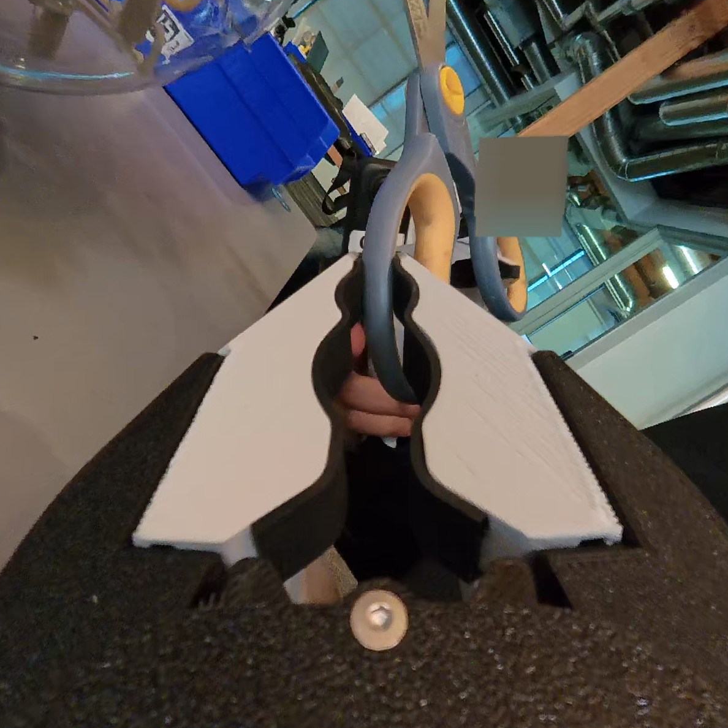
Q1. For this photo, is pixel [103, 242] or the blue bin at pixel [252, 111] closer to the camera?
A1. Pixel [103, 242] is in front.

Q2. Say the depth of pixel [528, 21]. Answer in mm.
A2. 4451 millimetres, roughly.

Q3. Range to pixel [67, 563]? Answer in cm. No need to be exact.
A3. Roughly 7 centimetres from the viewpoint.

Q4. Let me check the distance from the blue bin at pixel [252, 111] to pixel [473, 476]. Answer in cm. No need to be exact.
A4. Around 43 centimetres, point to point.

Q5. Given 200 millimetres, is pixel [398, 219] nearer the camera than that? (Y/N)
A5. Y

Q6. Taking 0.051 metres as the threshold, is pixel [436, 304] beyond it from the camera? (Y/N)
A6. Y

